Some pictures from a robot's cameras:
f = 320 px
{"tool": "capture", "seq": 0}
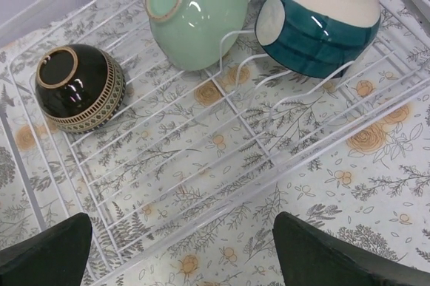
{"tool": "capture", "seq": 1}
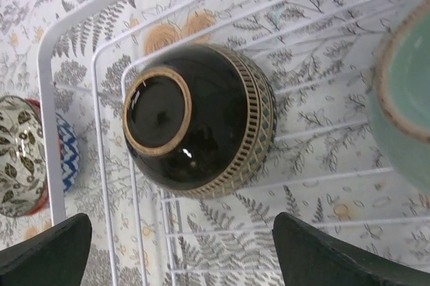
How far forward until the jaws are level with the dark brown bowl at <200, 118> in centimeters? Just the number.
6.1
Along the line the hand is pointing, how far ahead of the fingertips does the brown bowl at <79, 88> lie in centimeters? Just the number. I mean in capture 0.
22.2
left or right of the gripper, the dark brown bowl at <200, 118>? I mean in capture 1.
right
